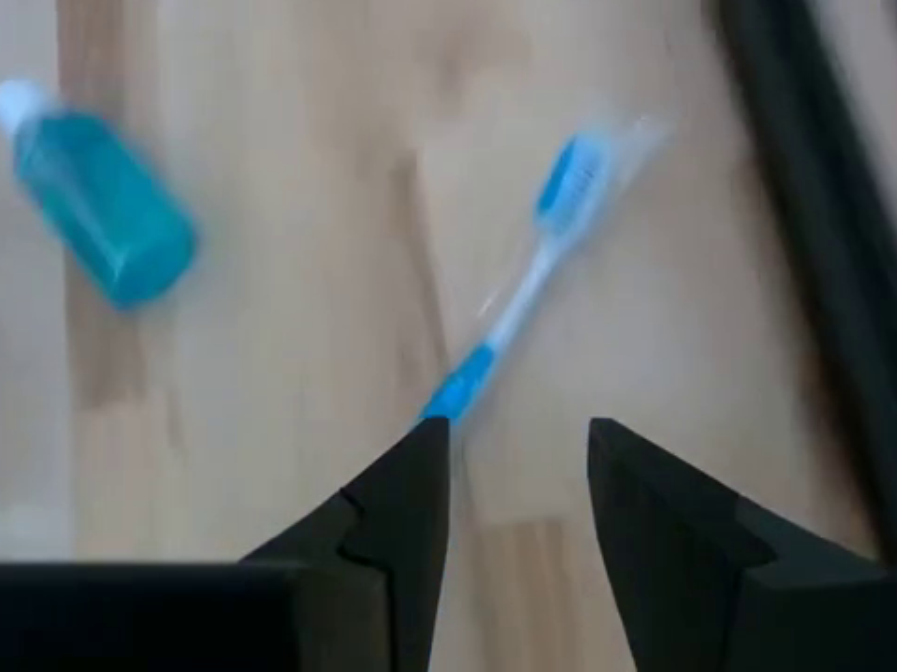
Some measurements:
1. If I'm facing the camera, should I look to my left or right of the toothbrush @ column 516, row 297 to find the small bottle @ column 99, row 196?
right
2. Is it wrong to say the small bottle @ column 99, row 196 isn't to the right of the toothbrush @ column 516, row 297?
no
